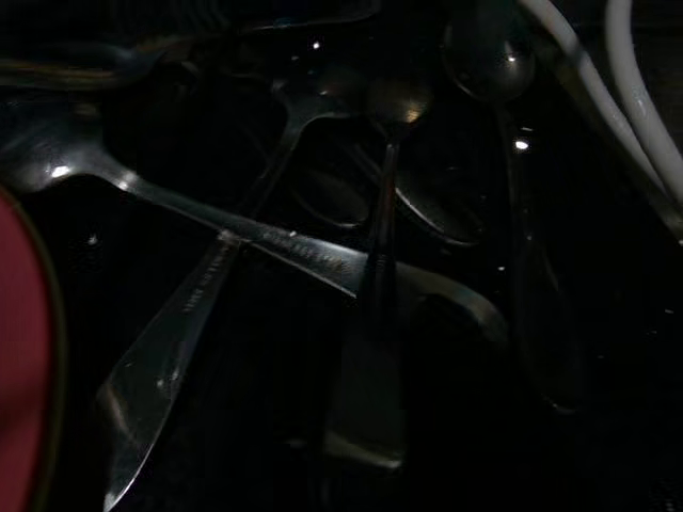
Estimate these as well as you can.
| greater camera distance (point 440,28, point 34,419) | point 440,28 |
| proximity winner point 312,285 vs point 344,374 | point 344,374 |
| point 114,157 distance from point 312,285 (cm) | 9 |
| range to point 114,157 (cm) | 14 |
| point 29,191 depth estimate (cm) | 13 |
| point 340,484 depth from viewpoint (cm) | 6 |
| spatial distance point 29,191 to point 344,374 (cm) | 12 |
